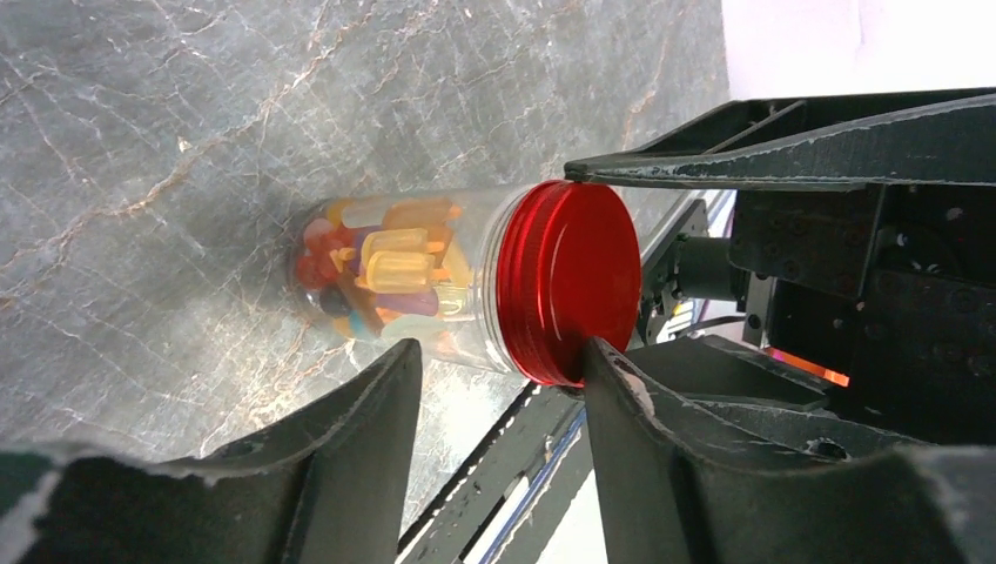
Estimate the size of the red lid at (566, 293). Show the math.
Real span ≈ 5.7 cm
Edges: (557, 384), (578, 184)
Span in pixels = sqrt((578 - 557)^2 + (384 - 184)^2) = 201 px
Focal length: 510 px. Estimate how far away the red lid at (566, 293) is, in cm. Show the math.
Depth = focal length * real span / span in pixels = 510 * 5.7 / 201 = 14.5 cm
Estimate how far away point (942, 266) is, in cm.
15.0
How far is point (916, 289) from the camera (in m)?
0.145
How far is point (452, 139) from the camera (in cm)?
27.3
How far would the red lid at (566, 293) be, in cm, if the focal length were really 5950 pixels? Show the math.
Depth = focal length * real span / span in pixels = 5950 * 5.7 / 201 = 168.7 cm
